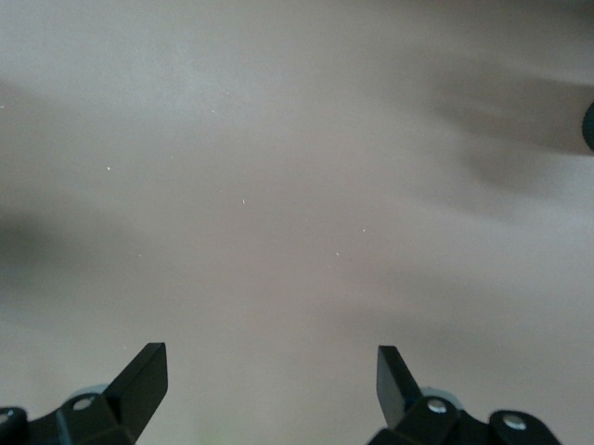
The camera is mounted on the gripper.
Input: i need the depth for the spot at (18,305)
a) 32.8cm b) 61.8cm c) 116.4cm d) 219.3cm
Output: b
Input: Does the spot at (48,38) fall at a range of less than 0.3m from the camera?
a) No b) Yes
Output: a
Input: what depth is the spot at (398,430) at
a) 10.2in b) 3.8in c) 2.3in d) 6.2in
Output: b
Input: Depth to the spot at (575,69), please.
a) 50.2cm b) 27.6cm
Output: a
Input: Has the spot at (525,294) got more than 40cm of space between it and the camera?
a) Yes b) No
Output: a
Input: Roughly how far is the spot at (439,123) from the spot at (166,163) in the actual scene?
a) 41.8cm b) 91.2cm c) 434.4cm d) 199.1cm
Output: a
